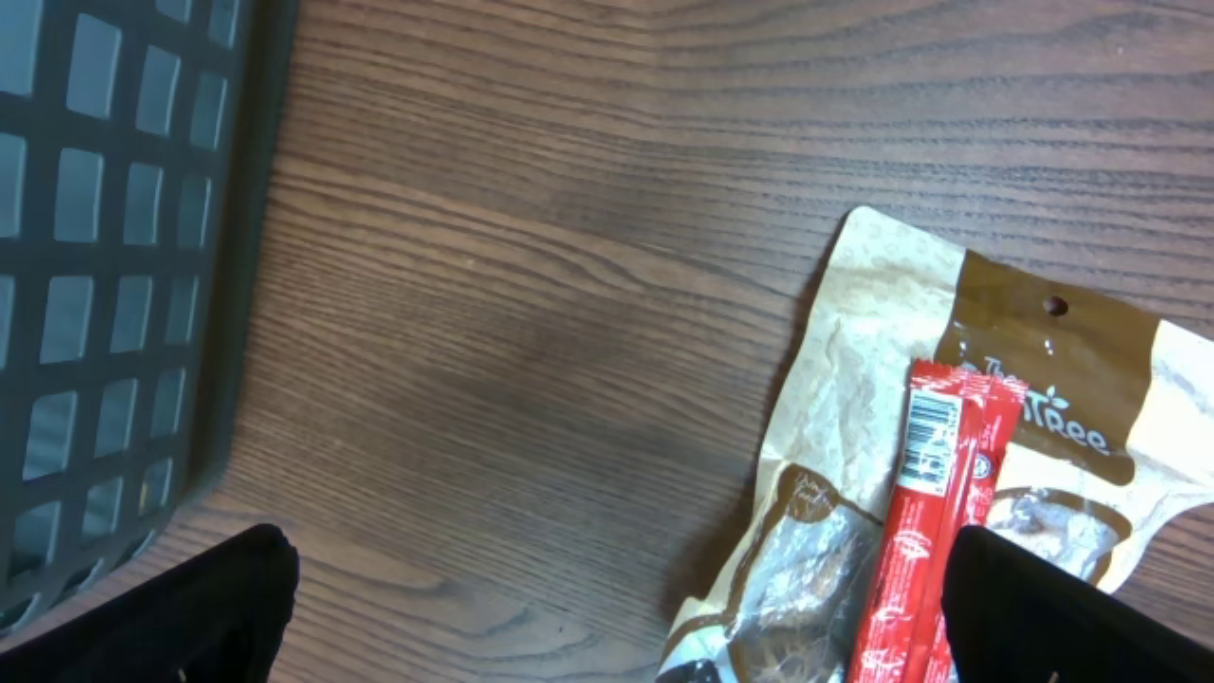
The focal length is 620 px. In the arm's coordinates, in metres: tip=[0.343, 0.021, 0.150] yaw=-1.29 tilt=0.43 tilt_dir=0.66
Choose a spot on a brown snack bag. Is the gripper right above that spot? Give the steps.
Brown snack bag: pixel (1106, 473)
Spot straight below the gripper: (671, 405)
Gap right in the image ≈ 0.148 m
Gap up in the image ≈ -0.015 m
Image right, in the arm's axes = (cos(yaw), sin(yaw)) = (cos(-1.29), sin(-1.29)) = (0.277, -0.961)
Image up, in the arm's axes = (-sin(yaw), cos(yaw)) = (0.961, 0.277)
Move = gap right · image right + gap up · image up = 0.148 · (0.277, -0.961) + (-0.015) · (0.961, 0.277) = (0.027, -0.146) m
Target = tip + move = (0.343, 0.021) + (0.027, -0.146) = (0.370, -0.125) m
Distance to move = √(0.027² + (-0.146)²) = 0.148 m
Lined up (within 0.02 m)? 0.148 ≥ 0.02, so no
